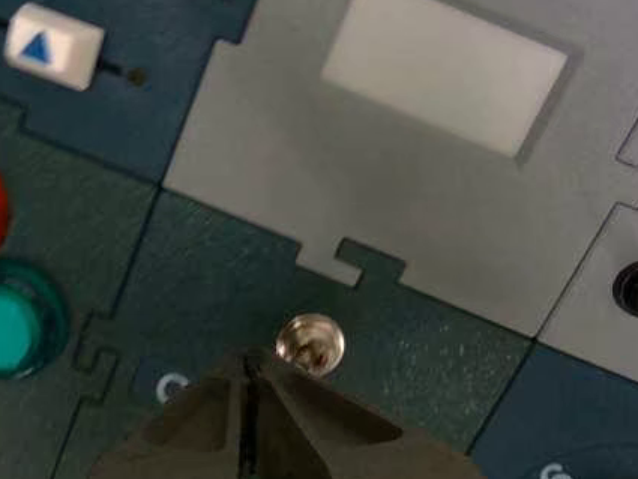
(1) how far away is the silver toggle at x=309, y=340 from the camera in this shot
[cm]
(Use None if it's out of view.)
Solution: Roughly 16.4 cm.
